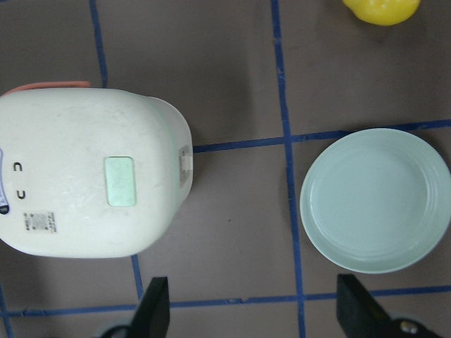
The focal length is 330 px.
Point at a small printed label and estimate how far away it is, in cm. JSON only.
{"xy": [39, 222], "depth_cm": 30.1}
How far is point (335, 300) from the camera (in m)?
0.494
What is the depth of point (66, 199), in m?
0.295
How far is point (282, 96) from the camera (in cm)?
44.7
